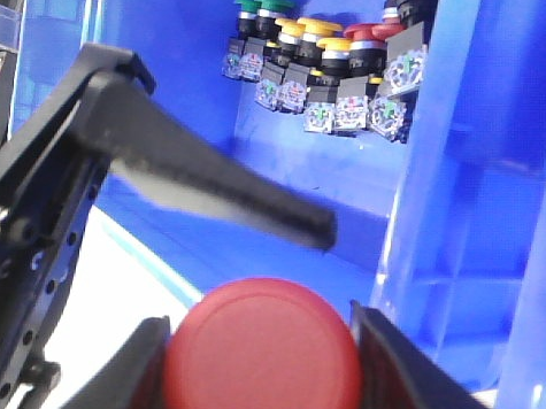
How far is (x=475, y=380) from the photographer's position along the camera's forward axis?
0.769ft

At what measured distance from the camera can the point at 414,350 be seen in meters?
0.10

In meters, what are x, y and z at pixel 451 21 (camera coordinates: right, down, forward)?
(0.057, -0.059, 0.185)

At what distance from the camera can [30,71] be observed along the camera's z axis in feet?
2.76

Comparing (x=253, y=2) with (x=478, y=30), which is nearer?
(x=478, y=30)

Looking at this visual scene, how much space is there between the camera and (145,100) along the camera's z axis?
0.17 meters

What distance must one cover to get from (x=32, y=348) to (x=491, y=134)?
161 millimetres

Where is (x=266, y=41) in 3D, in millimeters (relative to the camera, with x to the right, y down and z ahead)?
(-6, -148, 516)

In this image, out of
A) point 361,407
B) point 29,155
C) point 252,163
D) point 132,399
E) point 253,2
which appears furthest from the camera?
point 252,163

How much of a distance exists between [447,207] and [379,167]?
0.794ft

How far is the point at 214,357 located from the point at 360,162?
0.36 meters

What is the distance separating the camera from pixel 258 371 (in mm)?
102

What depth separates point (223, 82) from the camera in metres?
0.59

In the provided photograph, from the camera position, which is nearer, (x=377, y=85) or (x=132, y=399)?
(x=132, y=399)

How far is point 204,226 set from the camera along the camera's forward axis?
0.47 meters

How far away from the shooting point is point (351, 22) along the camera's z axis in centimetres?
46.9

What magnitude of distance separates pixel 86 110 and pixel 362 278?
28.6 centimetres

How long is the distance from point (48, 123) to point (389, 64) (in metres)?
0.24

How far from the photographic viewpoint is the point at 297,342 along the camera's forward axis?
0.341 ft

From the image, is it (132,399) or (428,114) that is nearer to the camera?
(132,399)

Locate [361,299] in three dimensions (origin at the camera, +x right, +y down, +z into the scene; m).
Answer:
(0.057, 0.061, 0.370)

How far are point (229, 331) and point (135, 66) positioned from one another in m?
0.10

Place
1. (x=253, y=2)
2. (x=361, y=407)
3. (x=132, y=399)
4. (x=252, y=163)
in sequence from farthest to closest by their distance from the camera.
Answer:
(x=252, y=163) → (x=253, y=2) → (x=361, y=407) → (x=132, y=399)
